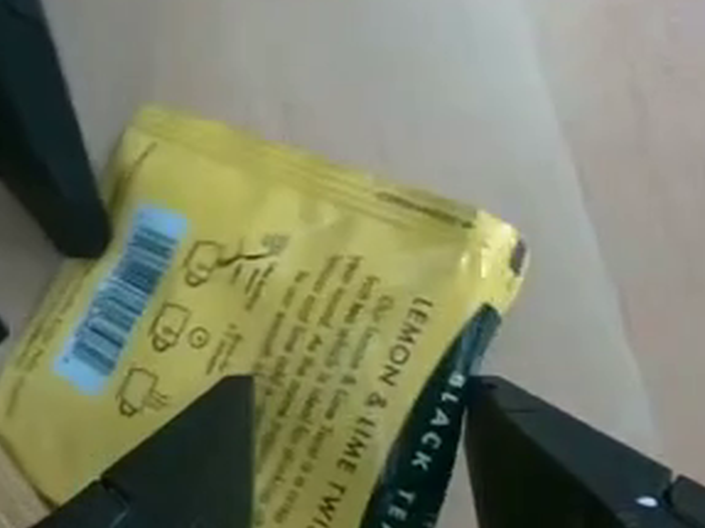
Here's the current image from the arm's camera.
Prompt: nearer the camera? the spot at pixel (185, 178) or the spot at pixel (214, 465)
Response: spot at pixel (214, 465)

Prompt: what depth is the spot at pixel (119, 97) at
I need it in cm. Number only.
Response: 13.7

Prompt: In this picture, how far from the camera is the spot at pixel (8, 13) (cm)? Number only.
Response: 11.2

